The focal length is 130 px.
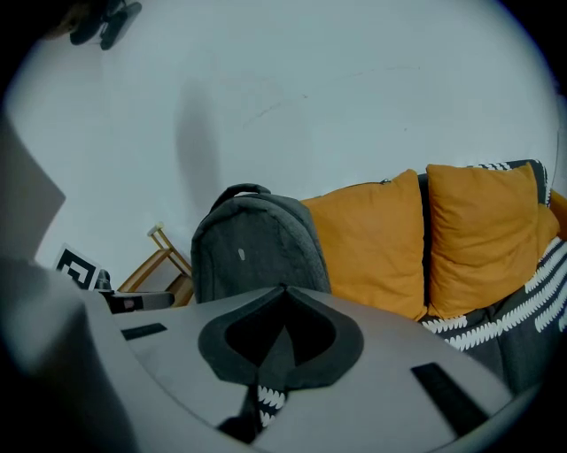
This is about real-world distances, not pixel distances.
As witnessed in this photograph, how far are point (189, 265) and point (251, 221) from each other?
0.623 m

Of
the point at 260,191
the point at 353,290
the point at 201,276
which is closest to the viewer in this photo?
the point at 260,191

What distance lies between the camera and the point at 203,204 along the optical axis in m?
0.555

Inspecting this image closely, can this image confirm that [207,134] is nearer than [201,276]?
No

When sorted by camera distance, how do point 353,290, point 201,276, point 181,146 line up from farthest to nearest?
point 181,146 → point 201,276 → point 353,290

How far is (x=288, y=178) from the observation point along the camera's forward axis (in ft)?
1.310

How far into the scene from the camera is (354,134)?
284mm

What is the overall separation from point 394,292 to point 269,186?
447 millimetres

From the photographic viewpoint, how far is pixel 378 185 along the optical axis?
0.265m

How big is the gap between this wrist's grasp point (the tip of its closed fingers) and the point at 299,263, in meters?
0.066

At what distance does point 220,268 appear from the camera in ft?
0.915

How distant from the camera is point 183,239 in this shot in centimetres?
76.6

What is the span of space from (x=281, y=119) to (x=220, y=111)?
0.668 ft

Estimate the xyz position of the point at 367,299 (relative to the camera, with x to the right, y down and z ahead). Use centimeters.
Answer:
(18.1, 16.7, 24.3)

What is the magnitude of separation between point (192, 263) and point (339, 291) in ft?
1.143

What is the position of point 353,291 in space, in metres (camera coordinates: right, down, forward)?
(0.149, 0.147, 0.254)

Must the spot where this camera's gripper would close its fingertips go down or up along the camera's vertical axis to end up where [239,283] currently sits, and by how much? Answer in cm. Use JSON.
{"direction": "down", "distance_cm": 7.1}

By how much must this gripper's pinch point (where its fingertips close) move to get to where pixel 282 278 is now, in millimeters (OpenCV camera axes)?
(4, 34, 96)

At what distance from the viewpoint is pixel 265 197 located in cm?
19.1

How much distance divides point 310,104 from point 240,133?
8.57 inches

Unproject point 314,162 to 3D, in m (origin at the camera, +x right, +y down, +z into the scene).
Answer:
(0.086, -0.172, 0.353)

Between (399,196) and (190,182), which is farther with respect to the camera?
(190,182)

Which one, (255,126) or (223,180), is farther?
(223,180)

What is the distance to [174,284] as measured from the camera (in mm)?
669

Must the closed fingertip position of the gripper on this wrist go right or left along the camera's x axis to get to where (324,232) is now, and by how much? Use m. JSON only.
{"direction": "right", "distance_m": 0.094}

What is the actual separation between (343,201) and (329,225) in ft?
0.206

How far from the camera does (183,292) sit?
0.582 metres
